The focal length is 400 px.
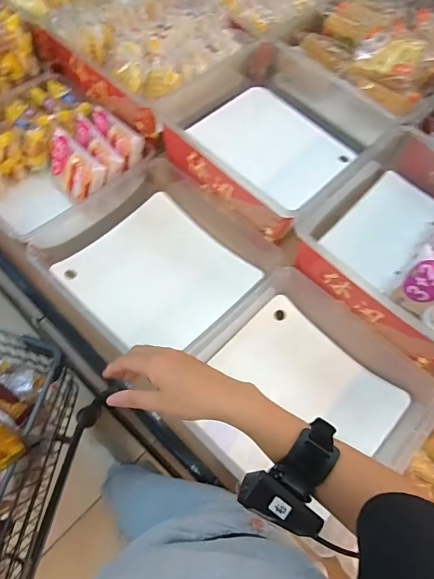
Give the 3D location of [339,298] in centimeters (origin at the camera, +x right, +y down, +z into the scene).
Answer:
(17.9, 1.6, 60.8)

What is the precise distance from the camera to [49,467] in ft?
2.499

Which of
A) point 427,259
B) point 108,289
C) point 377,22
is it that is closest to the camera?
point 427,259

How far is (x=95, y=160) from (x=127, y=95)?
4.79 inches

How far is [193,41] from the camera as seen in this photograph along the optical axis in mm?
764

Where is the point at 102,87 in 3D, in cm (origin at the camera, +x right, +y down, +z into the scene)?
(-20.6, -35.8, 72.9)

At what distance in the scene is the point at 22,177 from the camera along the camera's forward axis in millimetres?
753

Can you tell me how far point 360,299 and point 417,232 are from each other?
0.194m

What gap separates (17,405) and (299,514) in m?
0.491

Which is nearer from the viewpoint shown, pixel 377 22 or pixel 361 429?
pixel 361 429

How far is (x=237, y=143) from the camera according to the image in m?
0.787

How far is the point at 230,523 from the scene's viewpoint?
413 mm

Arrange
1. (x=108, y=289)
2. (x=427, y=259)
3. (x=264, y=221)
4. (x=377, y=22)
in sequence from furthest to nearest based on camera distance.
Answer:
(x=377, y=22)
(x=108, y=289)
(x=264, y=221)
(x=427, y=259)

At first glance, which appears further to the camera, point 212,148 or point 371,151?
point 212,148

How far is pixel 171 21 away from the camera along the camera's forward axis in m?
0.773

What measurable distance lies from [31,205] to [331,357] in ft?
2.033

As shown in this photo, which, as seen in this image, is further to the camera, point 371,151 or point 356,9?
point 356,9

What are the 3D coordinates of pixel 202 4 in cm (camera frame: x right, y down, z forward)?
(-3.2, -53.4, 79.8)

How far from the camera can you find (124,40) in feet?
2.465

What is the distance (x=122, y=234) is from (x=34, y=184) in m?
0.201

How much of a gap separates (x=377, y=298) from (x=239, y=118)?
0.445m

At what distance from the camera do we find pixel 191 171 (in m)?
0.686

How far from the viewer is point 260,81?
2.779 ft
